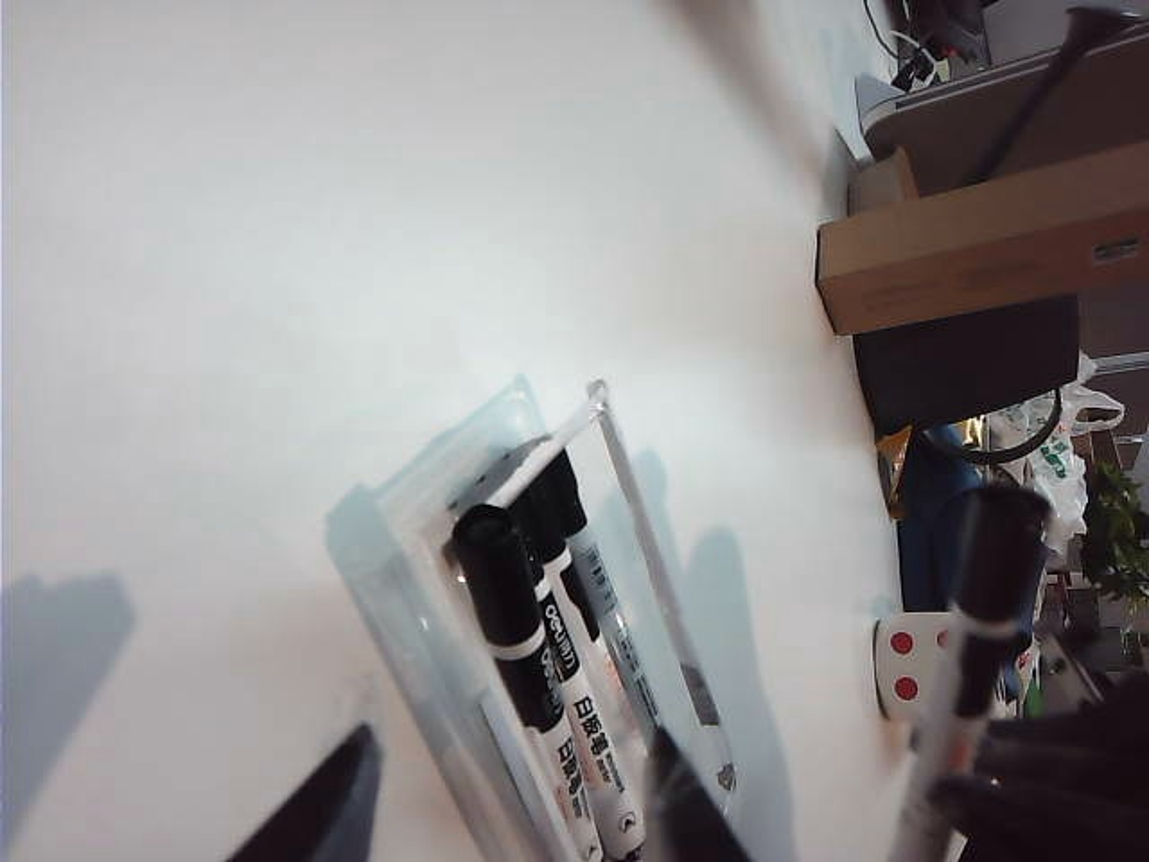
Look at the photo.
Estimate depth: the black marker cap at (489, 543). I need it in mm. 179 mm.
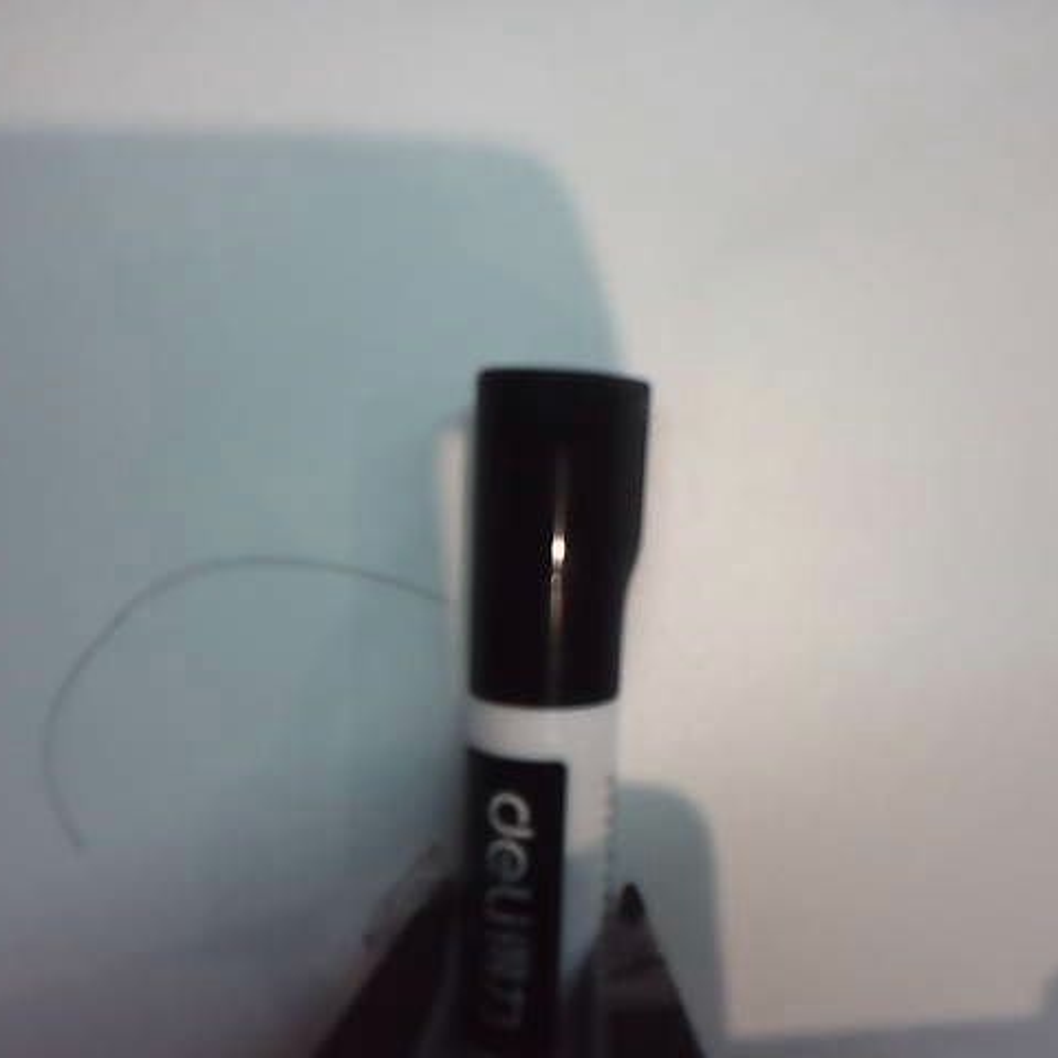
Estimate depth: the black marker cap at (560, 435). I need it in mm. 79 mm.
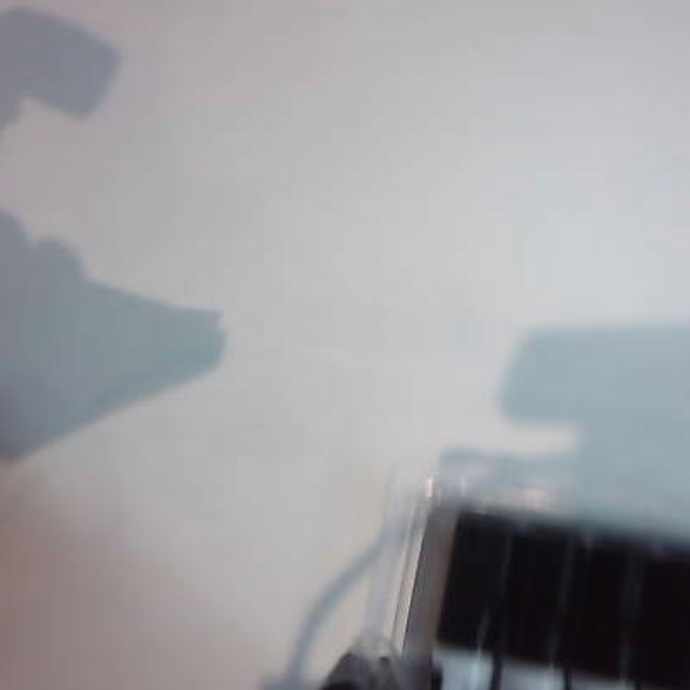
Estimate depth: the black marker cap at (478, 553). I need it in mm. 179 mm.
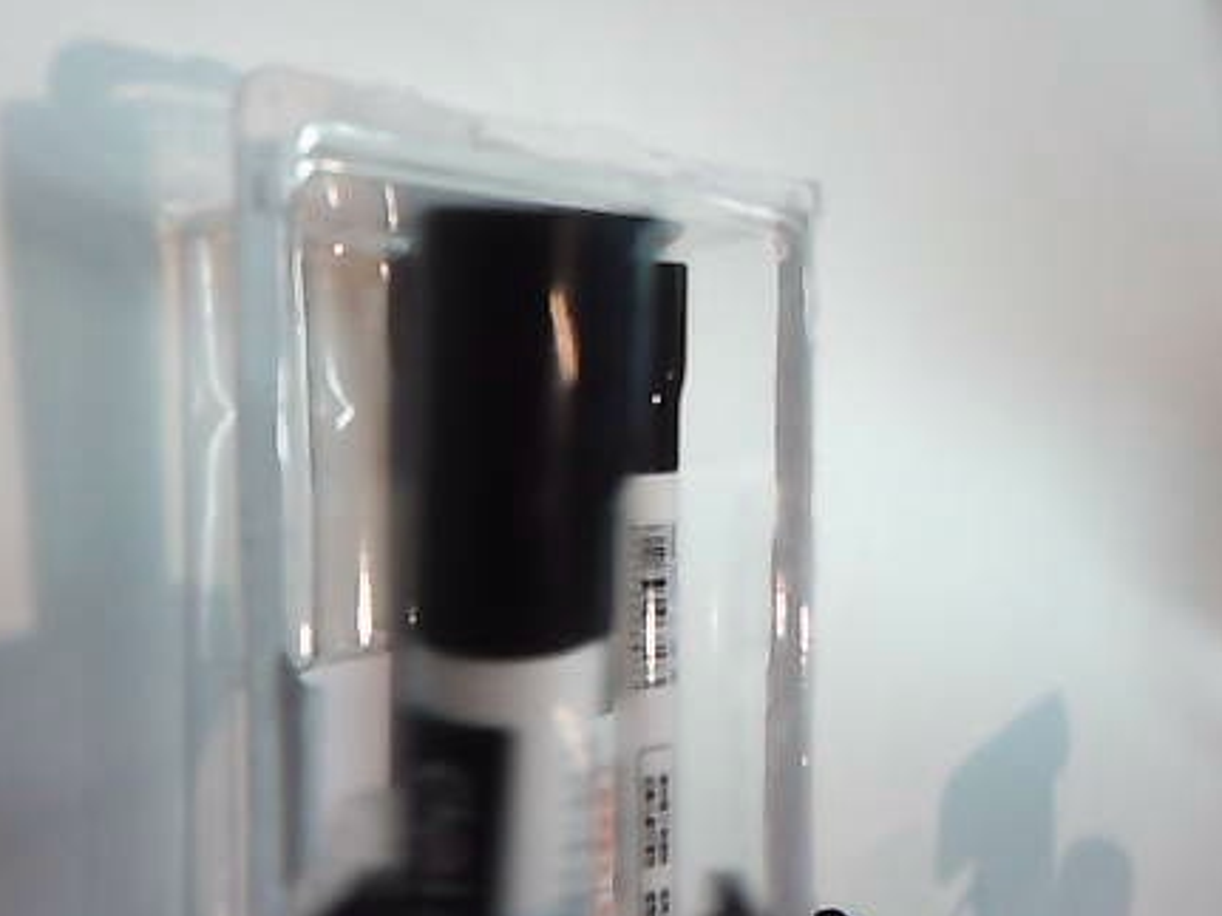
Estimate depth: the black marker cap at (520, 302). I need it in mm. 161 mm.
